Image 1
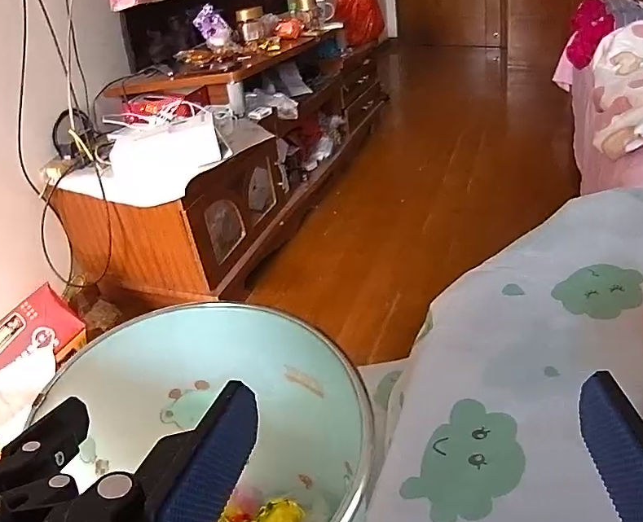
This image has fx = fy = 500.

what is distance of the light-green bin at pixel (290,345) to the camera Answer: 1.1 feet
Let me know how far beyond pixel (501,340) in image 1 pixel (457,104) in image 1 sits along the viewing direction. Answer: 7.2 feet
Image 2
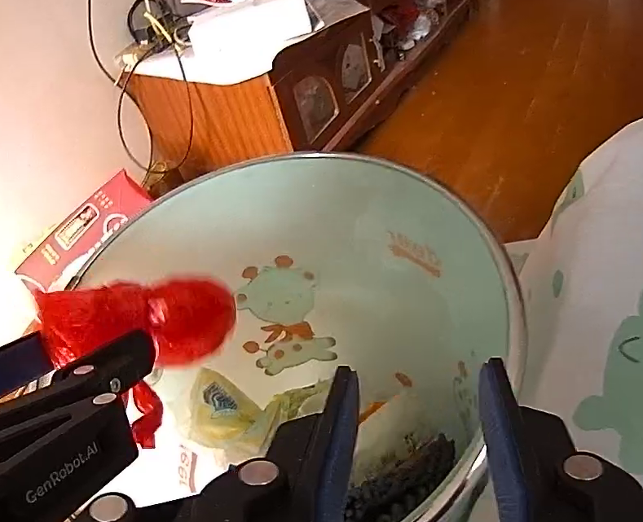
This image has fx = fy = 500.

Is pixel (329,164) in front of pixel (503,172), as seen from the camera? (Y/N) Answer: Y
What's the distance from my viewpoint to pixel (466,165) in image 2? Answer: 3.9 feet
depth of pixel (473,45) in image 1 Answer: 11.7 feet
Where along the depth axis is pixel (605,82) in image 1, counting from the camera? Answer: 3.2 feet
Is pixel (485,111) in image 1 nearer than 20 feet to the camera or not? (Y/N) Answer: Y
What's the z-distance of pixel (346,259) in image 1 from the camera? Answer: 4.7 feet
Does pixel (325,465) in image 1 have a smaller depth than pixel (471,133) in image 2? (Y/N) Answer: Y
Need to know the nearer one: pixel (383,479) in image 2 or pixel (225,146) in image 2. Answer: pixel (383,479) in image 2
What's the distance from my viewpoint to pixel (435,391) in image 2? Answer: 1.0 feet
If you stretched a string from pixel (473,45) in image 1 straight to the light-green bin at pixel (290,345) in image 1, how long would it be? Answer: 12.7 feet
